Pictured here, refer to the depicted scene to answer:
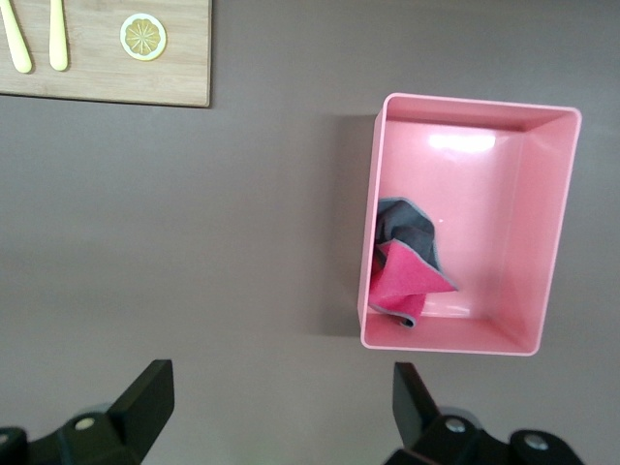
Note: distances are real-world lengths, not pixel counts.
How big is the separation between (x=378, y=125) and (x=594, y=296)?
0.444m

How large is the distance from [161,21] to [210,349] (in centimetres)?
47.6

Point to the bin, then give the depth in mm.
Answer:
[542, 224], 494 mm

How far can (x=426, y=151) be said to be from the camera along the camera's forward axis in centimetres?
54.4

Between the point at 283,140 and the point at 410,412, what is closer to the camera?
the point at 410,412

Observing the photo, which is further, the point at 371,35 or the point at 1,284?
the point at 1,284

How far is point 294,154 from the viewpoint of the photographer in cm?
54.1

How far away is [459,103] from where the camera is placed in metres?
0.444

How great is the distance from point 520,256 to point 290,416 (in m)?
0.436

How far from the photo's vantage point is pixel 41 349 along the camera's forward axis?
58.1 centimetres

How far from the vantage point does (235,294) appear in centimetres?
57.4

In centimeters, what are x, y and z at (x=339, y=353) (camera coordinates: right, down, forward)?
(4.3, 18.9, 59.5)

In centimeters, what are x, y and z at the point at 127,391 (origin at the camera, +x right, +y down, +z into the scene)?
(-6.1, 5.2, 12.3)

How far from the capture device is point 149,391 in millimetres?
127

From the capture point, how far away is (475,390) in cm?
61.1

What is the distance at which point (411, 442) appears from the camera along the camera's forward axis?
0.121 metres

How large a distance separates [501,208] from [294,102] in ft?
1.128
